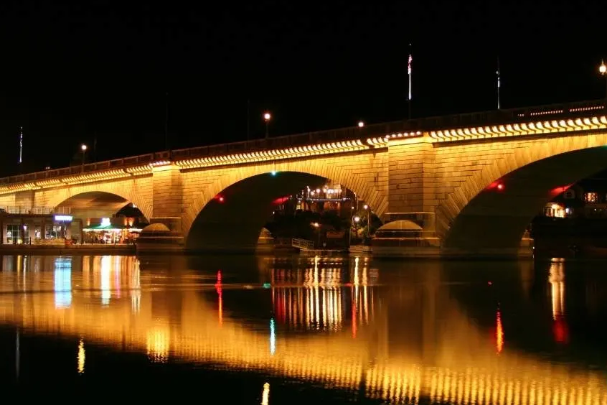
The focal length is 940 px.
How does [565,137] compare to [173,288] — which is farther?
[565,137]

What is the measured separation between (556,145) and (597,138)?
264 centimetres

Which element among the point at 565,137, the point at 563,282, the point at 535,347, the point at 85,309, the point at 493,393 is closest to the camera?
the point at 493,393

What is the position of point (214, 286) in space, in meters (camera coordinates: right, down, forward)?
(-3.65, 3.48, 38.79)

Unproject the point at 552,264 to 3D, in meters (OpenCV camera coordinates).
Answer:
(17.21, 4.28, 64.91)

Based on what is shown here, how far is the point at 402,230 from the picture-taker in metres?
60.2

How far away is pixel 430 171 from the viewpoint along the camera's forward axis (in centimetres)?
5957

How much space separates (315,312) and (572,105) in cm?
2853

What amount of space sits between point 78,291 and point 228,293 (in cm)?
549

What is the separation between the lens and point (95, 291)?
114 feet

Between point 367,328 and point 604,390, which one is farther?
point 367,328

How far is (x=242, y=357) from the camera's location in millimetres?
18439

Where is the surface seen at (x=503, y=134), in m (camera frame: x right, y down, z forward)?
(11.63, -3.95, 54.67)

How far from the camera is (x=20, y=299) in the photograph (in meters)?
30.5

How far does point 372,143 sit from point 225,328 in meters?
41.3

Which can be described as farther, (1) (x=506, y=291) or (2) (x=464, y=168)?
(2) (x=464, y=168)

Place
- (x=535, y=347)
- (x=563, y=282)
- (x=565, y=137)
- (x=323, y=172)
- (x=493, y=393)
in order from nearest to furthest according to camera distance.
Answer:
(x=493, y=393), (x=535, y=347), (x=563, y=282), (x=565, y=137), (x=323, y=172)

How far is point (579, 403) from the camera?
14.4 m

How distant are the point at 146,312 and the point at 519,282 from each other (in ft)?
67.9

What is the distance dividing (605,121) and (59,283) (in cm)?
2852

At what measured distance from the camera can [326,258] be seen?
78.7 meters

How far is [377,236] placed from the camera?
61241 mm

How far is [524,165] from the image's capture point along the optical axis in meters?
53.9
